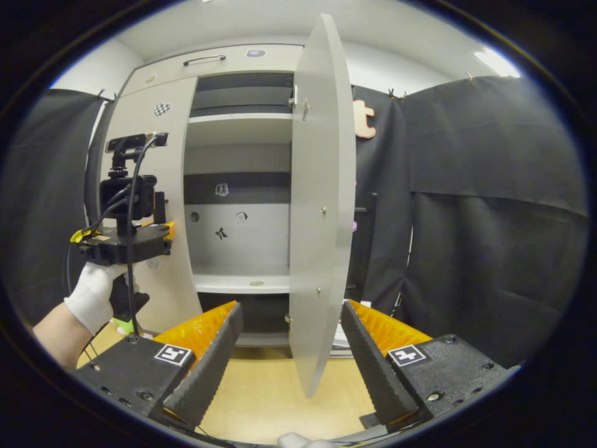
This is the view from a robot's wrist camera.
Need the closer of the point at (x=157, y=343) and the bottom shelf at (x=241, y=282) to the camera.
The point at (x=157, y=343).
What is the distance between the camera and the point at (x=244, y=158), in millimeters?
About 651 mm.
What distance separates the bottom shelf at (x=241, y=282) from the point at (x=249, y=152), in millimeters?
About 489 mm.
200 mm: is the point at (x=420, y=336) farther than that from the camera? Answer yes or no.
No.
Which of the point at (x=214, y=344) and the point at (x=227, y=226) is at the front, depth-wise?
The point at (x=214, y=344).
